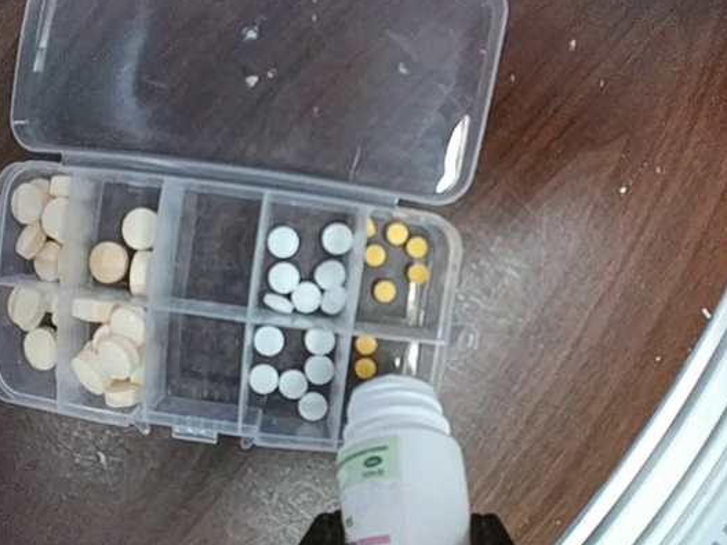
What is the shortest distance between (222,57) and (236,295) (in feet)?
0.23

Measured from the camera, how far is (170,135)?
12.1 centimetres

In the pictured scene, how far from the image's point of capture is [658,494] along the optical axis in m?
0.15

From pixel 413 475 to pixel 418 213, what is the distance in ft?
0.24

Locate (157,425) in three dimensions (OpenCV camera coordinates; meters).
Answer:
(-0.062, 0.044, 0.124)

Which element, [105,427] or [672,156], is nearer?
[105,427]

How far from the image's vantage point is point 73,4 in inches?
4.43

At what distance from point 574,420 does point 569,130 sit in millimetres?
100

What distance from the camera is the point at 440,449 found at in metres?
0.09

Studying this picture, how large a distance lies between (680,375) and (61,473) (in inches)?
9.04

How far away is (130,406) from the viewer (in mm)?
112

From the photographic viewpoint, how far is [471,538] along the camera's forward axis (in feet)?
0.26

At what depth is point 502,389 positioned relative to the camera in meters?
0.14

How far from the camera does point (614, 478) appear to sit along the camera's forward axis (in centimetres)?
15.0

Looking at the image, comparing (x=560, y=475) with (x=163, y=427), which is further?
(x=560, y=475)

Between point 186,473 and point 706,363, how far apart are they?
202 mm

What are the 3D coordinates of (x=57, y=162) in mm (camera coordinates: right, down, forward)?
(-91, -33, 116)

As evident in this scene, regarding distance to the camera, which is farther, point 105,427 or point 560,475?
point 560,475

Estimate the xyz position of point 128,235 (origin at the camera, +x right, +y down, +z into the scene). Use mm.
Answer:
(-64, -11, 116)

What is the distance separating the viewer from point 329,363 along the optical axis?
129 millimetres

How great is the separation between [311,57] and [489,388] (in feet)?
0.38
